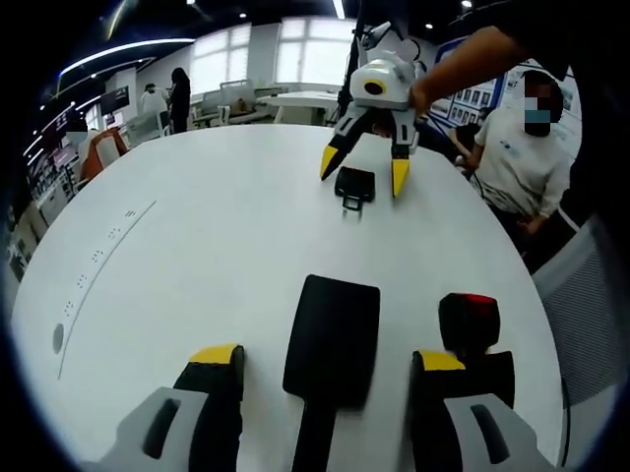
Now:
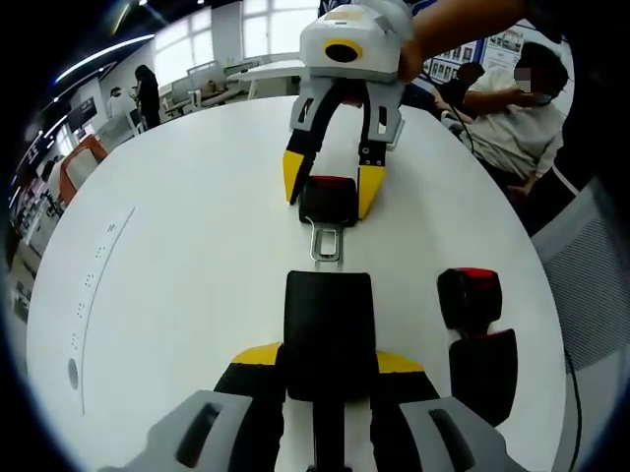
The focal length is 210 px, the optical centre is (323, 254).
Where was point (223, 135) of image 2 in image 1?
[250, 151]
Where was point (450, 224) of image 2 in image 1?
[454, 256]
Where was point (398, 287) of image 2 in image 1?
[400, 306]
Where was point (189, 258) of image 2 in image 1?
[203, 253]
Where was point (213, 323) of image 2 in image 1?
[216, 315]
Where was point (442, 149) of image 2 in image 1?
[453, 189]
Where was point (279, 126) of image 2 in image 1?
[305, 149]
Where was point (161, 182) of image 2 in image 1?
[185, 182]
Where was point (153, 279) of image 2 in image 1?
[163, 266]
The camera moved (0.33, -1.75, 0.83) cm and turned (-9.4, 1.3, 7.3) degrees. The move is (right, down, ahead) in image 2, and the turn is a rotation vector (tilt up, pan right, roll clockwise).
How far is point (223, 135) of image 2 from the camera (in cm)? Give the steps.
Same point in image 1: (250, 151)
Lens distortion: too large to triangulate
Estimated depth ≈ 30.1 cm
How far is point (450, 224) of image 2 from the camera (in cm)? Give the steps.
Same point in image 1: (454, 256)
Lens distortion: too large to triangulate
Estimated depth ≈ 19.0 cm
